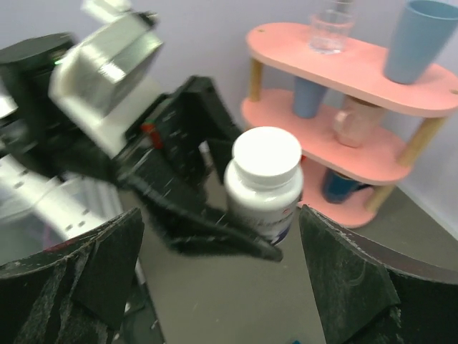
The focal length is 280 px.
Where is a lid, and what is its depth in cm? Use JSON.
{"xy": [266, 152], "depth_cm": 16.3}
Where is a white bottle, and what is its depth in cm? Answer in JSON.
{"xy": [262, 175], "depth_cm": 15.4}
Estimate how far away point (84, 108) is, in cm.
15.5
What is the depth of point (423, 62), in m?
0.422
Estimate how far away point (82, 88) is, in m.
0.146
